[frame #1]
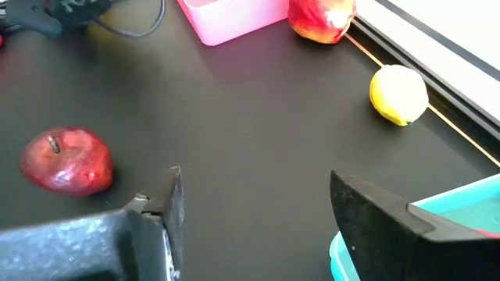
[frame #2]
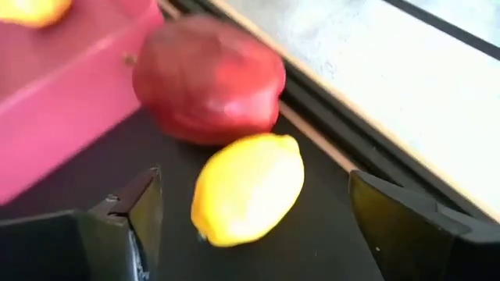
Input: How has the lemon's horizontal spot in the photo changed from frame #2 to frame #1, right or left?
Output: Right.
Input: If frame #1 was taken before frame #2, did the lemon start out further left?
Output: No.
